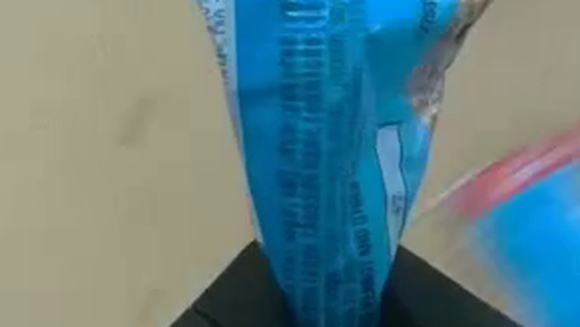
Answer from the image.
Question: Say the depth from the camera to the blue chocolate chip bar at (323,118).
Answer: Looks like 3.0 in.

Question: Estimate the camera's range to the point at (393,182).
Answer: The point at (393,182) sits about 3.2 in away.

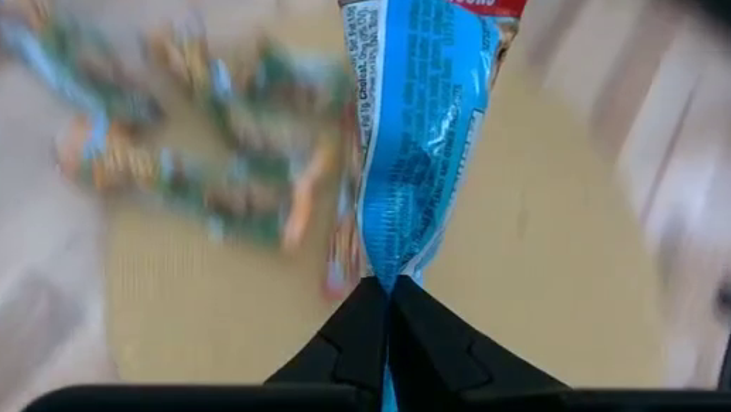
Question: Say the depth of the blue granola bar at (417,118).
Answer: Looks like 3.9 in.

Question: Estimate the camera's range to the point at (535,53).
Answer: The point at (535,53) sits about 15.6 in away.

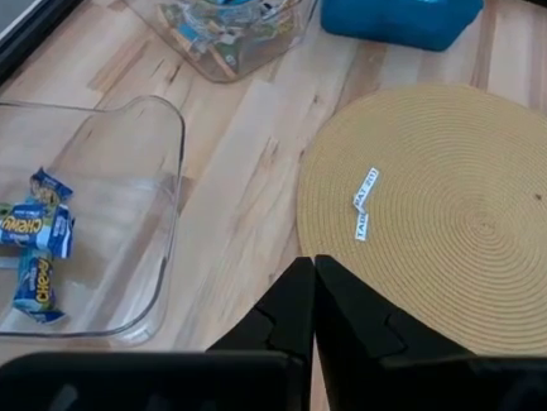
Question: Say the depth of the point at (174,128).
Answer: Looks like 16.3 in.

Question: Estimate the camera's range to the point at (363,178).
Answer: The point at (363,178) sits about 16.2 in away.

